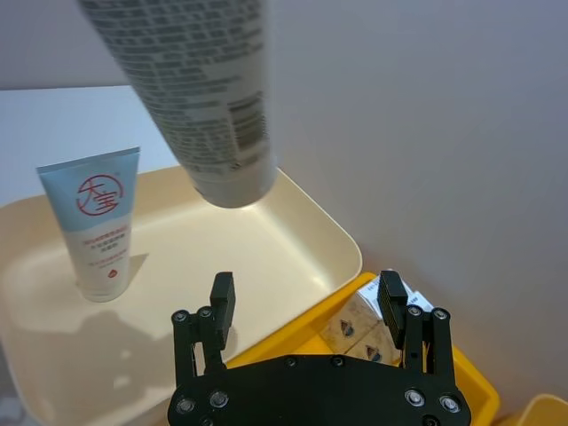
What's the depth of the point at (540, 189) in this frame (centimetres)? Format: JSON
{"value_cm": 27.6}
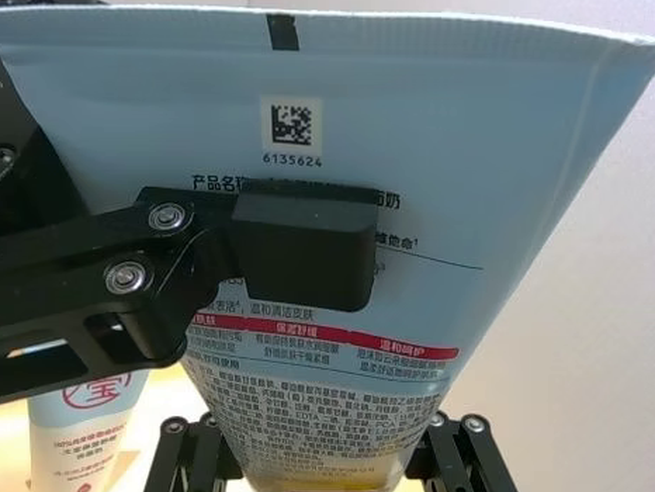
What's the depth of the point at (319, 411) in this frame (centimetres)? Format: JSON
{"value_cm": 10.2}
